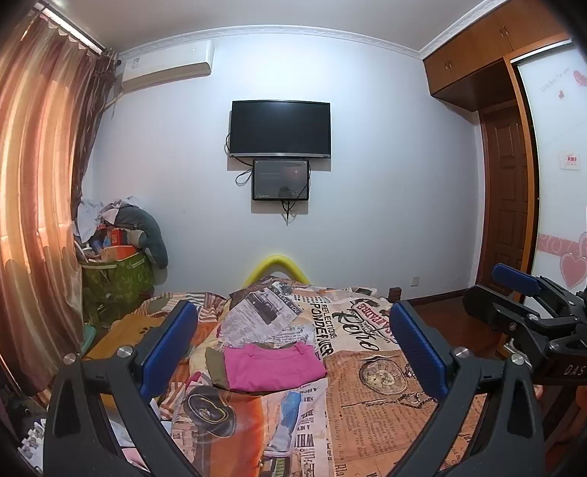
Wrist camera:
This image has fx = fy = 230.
For this image, determine the depth of the spot at [229, 349]. Tell me briefly. The camera depth at the spot at [229, 349] is 0.62 m.
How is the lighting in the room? The room is fairly well lit, with the pale walls clearly visible.
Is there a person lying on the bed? No, nobody is lying on the bed.
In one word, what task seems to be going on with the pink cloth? Folding
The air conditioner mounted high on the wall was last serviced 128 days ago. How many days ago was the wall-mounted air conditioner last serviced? It was last serviced 128 days ago.
